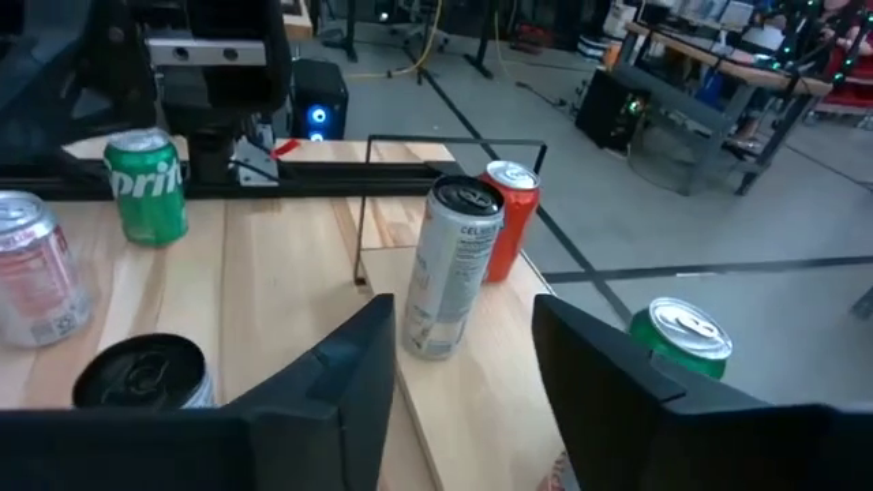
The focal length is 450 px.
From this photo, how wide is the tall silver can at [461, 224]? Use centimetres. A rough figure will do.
5 cm
